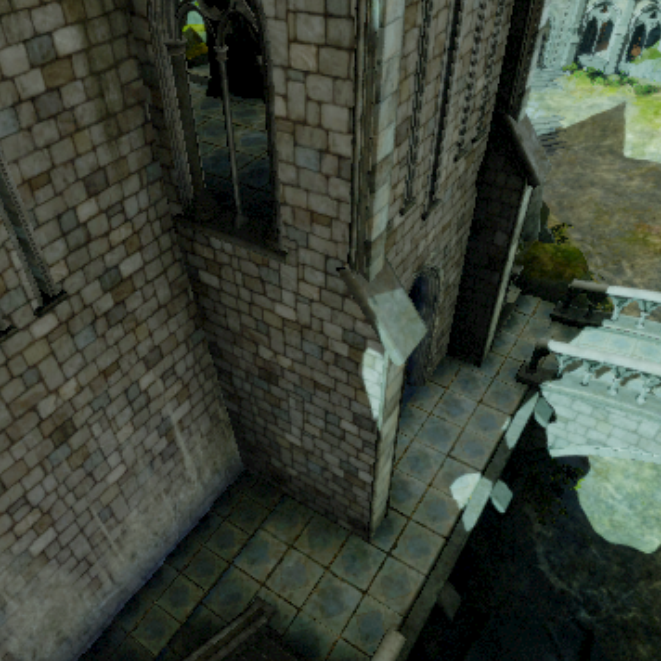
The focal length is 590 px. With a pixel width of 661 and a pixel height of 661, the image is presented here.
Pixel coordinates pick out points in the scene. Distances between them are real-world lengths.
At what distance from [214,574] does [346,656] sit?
330 centimetres

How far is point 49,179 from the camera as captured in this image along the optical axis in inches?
320

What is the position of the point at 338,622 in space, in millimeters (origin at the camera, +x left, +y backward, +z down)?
(-124, -12405, 6151)

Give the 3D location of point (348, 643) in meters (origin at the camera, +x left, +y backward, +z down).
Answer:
(-0.31, -12.09, 6.41)

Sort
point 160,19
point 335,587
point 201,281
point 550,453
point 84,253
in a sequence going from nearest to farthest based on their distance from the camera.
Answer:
point 160,19 → point 84,253 → point 201,281 → point 335,587 → point 550,453

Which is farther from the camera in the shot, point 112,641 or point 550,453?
point 550,453

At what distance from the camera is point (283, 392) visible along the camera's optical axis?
39.5 ft

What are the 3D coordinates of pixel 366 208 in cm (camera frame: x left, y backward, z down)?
(-47, -843, -169)

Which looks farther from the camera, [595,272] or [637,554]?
[595,272]

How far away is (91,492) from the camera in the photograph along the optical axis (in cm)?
1071

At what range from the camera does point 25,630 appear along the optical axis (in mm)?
10163

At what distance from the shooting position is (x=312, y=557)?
13.4 meters

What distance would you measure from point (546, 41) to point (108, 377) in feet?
153

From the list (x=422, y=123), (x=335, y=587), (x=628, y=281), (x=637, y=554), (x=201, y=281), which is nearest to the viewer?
(x=422, y=123)

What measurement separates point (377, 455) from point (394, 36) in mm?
7303

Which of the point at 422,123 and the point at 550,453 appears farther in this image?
the point at 550,453

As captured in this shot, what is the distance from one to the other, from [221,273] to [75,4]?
4.74 m

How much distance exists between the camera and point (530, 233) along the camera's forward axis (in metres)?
23.7

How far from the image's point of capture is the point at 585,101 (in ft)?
143

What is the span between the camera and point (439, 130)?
11.3 meters

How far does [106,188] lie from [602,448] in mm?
14913

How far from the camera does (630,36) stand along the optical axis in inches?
1764

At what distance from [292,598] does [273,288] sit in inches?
275
